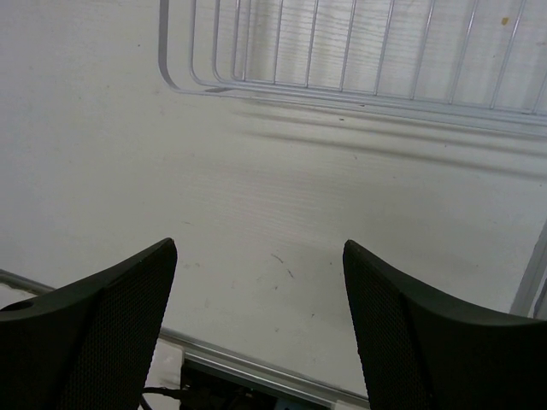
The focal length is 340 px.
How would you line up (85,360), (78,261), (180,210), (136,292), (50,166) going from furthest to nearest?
(78,261), (50,166), (180,210), (136,292), (85,360)

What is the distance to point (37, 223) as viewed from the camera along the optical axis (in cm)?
47.1

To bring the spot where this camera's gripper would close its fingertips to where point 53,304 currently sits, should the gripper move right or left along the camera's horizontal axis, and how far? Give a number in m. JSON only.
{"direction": "left", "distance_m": 0.044}

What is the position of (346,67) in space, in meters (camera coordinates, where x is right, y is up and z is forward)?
(0.067, 0.132, 0.306)

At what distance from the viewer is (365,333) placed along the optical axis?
0.367 feet

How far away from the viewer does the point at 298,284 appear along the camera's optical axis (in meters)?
0.38

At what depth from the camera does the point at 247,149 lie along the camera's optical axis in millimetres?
353

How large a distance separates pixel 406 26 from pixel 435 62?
4.0 centimetres

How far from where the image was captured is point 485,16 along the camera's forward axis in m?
0.27

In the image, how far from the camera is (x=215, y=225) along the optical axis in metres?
0.39

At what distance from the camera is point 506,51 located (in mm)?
266

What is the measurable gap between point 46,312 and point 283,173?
0.957 feet

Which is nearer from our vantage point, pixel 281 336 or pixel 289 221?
pixel 289 221

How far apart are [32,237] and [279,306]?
0.38 m

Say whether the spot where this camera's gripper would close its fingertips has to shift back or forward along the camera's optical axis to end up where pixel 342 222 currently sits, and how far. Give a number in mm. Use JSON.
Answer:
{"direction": "forward", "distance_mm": 193}

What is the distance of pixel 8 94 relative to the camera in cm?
42.7

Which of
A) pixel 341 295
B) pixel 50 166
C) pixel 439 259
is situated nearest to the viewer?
pixel 439 259

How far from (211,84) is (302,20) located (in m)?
0.11

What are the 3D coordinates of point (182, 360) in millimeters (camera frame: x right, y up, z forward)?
(-123, -202, 447)

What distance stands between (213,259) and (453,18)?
0.33m

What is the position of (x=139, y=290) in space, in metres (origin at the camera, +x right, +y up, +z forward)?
(-0.043, -0.026, 0.107)

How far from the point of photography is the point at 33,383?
64 mm

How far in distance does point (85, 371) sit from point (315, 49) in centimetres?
31.0

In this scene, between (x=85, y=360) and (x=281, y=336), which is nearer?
(x=85, y=360)

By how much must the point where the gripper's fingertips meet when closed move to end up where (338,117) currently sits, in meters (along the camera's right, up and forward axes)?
(0.068, 0.105, 0.170)

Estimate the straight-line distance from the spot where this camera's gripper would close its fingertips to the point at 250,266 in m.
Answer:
0.24

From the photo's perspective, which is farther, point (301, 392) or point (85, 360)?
point (301, 392)
